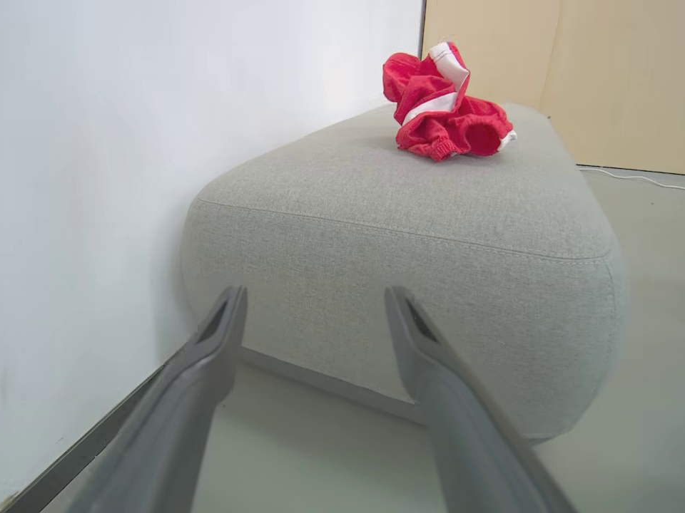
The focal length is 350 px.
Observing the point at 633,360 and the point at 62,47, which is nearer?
the point at 62,47

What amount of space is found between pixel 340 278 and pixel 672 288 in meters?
0.923

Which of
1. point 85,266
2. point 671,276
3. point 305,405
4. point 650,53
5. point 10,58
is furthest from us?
point 650,53

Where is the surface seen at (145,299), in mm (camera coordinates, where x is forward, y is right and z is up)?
(512, -298, -66)

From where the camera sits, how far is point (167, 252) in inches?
20.89

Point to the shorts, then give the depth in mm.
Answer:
(444, 107), 456 mm

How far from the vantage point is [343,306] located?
0.400 meters

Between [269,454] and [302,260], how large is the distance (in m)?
0.300

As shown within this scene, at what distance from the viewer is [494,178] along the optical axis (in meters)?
0.414

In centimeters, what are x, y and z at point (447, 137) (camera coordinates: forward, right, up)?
(44.9, 13.3, 15.2)

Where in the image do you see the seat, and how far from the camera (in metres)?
(401, 213), 0.373 metres

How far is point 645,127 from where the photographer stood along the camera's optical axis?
1.609 meters

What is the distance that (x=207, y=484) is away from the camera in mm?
457

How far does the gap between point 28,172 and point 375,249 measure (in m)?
0.373

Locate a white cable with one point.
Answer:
(672, 186)

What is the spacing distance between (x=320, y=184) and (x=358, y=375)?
0.794 feet

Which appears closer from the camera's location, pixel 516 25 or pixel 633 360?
pixel 633 360

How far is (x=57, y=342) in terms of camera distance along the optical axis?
40.3 centimetres

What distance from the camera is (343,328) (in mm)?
414

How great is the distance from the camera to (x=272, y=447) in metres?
0.506
